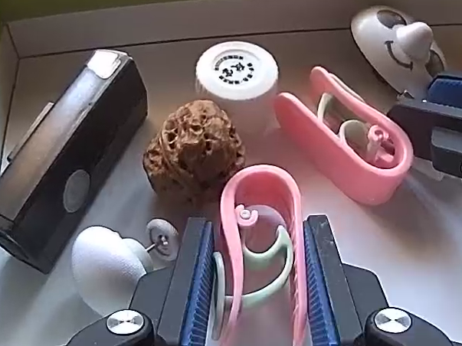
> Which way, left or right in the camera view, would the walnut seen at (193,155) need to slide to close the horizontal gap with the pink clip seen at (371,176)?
right
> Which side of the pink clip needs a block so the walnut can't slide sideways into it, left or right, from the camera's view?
left
